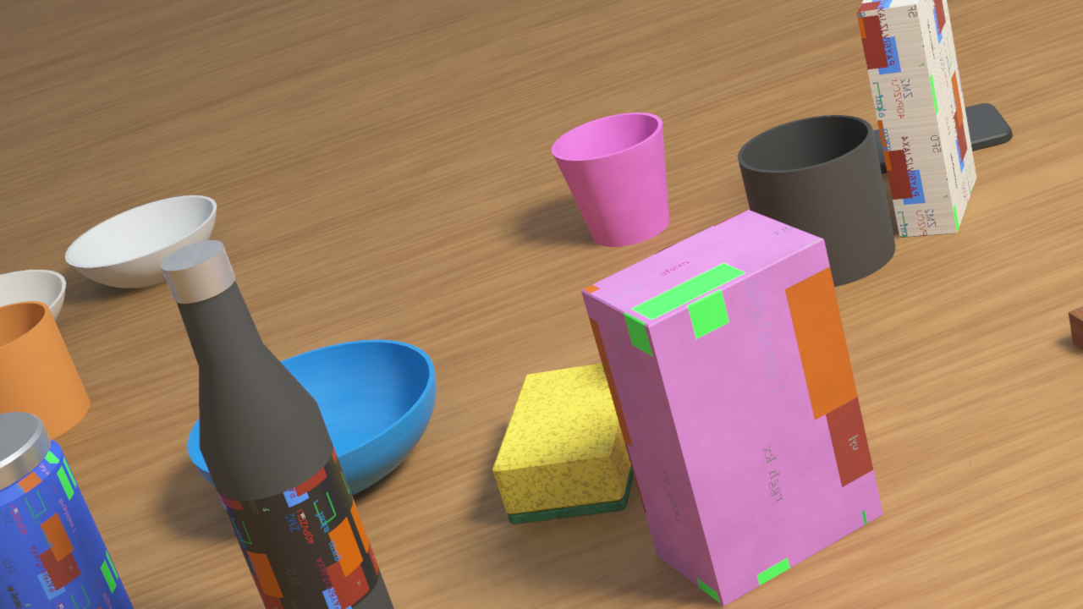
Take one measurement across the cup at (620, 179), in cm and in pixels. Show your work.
Physical span ~ 7.0 cm
Endpoints: (573, 196), (664, 165)
Apparent span = sqrt((664 - 573)**2 + (196 - 165)**2) = 96 px
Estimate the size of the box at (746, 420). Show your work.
Physical span ~ 17.0 cm
Endpoints: (693, 235), (789, 568)
Apparent span = sqrt((789 - 693)**2 + (568 - 235)**2) = 347 px
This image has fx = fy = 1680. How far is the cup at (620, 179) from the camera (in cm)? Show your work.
Distance = focal length * physical span / apparent span = 1680 * 7.0 / 96 = 122.5 cm
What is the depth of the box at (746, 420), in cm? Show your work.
Distance = focal length * physical span / apparent span = 1680 * 17.0 / 347 = 82.3 cm
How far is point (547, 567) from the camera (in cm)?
88.6
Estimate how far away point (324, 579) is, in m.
0.815
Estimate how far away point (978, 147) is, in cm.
121.2
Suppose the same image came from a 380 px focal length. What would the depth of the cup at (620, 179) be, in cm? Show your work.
Distance = focal length * physical span / apparent span = 380 * 7.0 / 96 = 27.7 cm
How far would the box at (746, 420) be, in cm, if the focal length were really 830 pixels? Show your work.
Distance = focal length * physical span / apparent span = 830 * 17.0 / 347 = 40.7 cm
